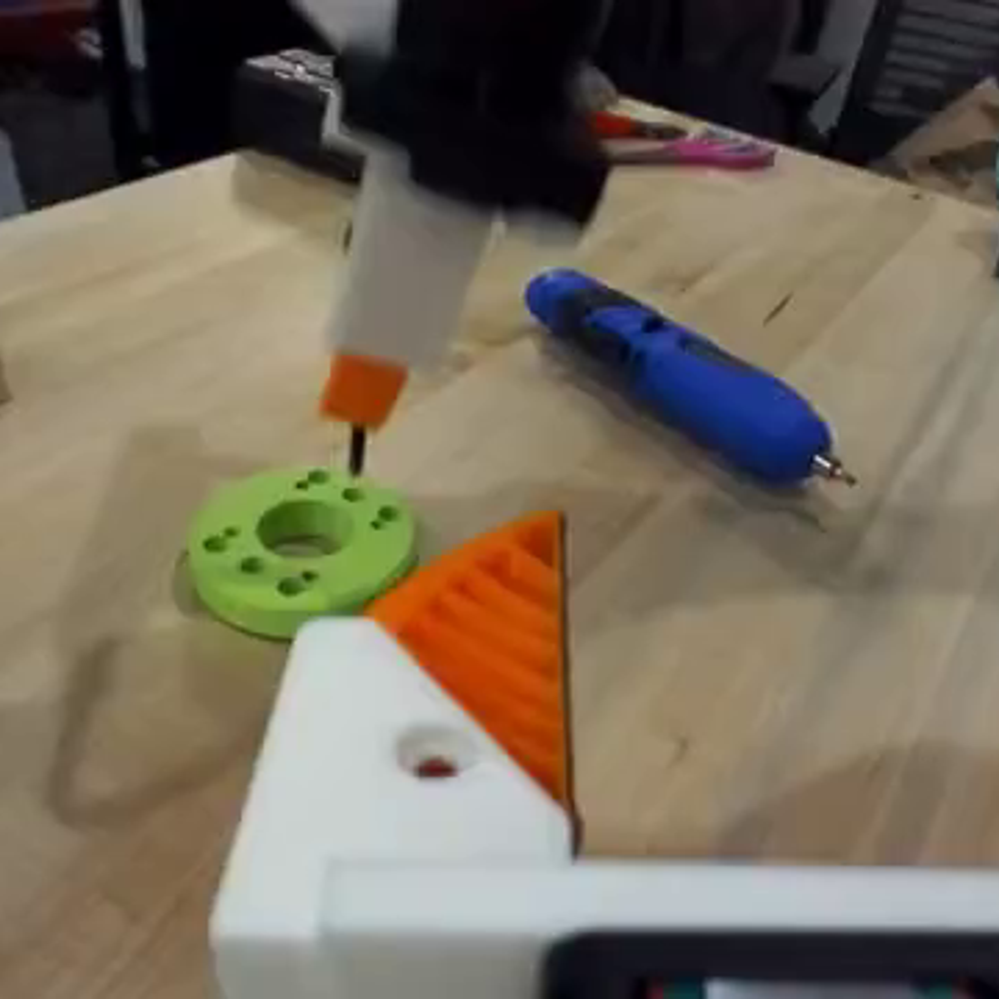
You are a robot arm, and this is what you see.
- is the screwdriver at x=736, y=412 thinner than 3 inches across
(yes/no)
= Yes
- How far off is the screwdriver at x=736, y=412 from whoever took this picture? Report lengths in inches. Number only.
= 19
